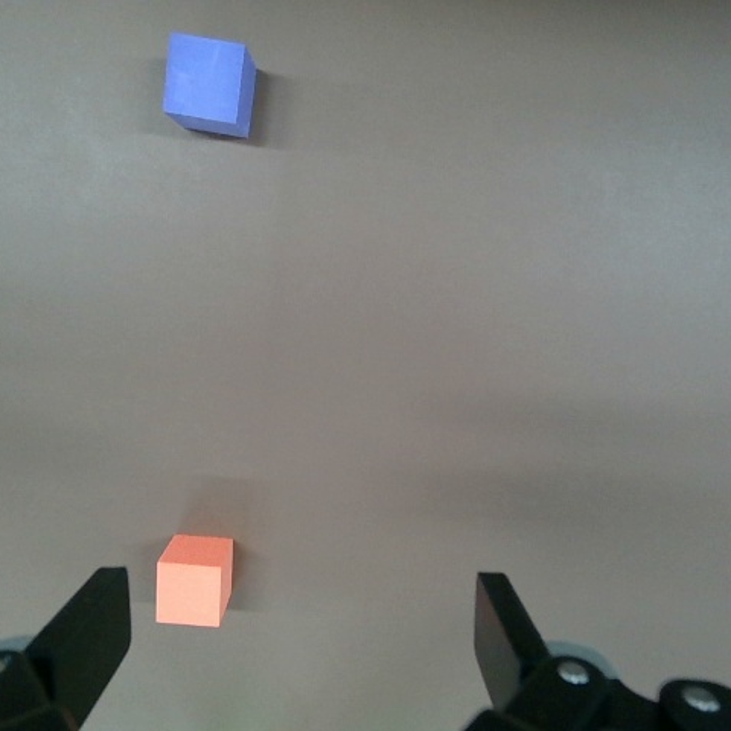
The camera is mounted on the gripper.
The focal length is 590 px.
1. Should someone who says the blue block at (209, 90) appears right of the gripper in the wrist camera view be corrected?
yes
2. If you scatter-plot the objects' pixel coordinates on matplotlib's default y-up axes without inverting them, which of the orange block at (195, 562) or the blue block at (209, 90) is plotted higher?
the orange block
